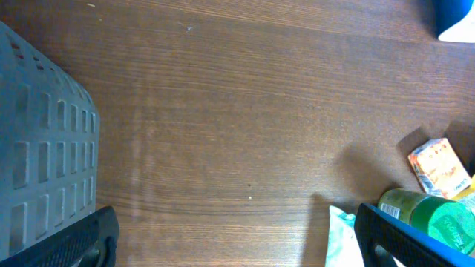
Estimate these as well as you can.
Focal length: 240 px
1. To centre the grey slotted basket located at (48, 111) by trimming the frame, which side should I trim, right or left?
Right.
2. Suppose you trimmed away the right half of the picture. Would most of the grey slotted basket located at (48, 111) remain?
Yes.
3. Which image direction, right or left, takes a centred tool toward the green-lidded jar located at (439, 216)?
Right.
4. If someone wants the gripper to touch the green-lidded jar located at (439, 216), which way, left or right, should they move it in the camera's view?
Right.
